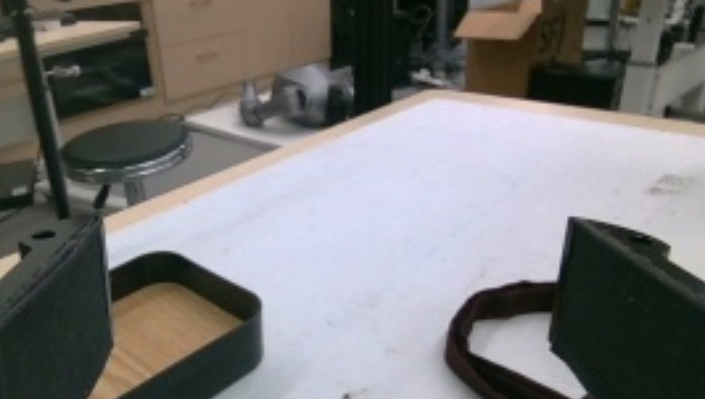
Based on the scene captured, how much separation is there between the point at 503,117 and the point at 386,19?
922mm

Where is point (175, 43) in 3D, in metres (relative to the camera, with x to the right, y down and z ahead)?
(-0.881, -0.775, 2.779)

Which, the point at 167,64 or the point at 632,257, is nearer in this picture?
the point at 632,257

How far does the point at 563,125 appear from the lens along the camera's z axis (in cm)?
63.4

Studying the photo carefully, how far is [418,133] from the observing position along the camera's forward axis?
0.620 m

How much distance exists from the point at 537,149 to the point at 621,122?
0.136 meters

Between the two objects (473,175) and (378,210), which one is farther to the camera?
(473,175)

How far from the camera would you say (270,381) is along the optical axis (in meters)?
0.276

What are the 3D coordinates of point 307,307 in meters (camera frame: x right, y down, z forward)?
(-0.027, 0.063, 0.333)

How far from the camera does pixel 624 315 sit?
8.6cm

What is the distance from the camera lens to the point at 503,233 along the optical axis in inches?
16.33

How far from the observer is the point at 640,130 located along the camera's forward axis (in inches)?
24.26

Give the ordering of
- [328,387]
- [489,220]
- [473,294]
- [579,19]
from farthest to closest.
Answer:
1. [579,19]
2. [489,220]
3. [473,294]
4. [328,387]

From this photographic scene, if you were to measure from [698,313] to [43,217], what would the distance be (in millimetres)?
2148

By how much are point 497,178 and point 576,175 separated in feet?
0.212

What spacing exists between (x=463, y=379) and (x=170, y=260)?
0.176 meters

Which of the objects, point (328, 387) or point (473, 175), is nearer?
point (328, 387)

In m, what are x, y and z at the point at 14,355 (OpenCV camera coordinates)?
(-0.039, 0.018, 0.061)

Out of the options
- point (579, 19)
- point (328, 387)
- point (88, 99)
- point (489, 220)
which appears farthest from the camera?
point (88, 99)

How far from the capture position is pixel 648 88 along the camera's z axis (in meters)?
1.991

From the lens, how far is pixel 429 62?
11.978 ft

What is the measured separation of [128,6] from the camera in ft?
8.261

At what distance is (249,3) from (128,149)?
2035 mm
